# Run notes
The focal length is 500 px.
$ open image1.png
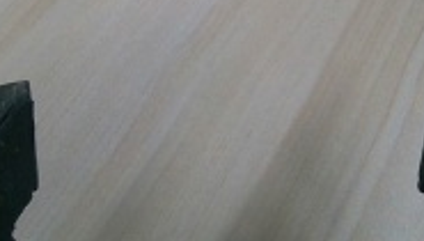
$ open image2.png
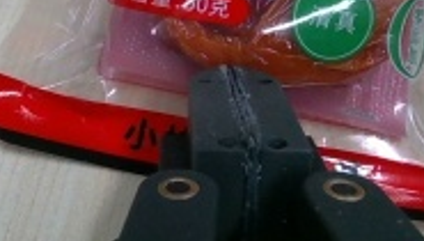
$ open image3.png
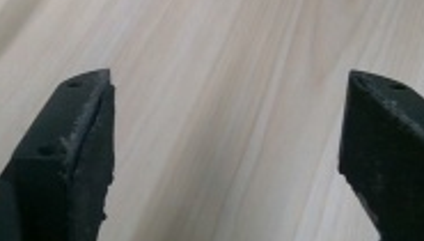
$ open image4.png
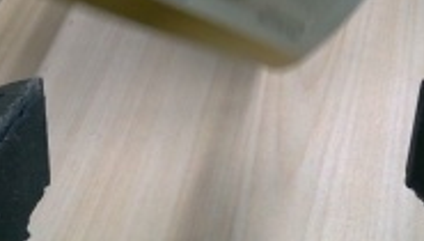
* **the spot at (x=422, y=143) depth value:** 10.0 cm
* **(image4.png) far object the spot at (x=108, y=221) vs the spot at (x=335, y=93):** the spot at (x=335, y=93)
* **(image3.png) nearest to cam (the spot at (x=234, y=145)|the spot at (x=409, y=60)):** the spot at (x=234, y=145)
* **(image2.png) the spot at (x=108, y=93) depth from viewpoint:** 10.9 cm
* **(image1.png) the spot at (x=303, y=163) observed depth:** 14.3 cm
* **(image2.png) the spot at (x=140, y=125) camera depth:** 10.6 cm
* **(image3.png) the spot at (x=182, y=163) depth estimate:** 16.3 cm
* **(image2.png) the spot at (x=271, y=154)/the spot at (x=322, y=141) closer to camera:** the spot at (x=271, y=154)
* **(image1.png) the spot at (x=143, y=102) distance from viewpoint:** 14.5 cm
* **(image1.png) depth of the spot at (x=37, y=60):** 14.6 cm
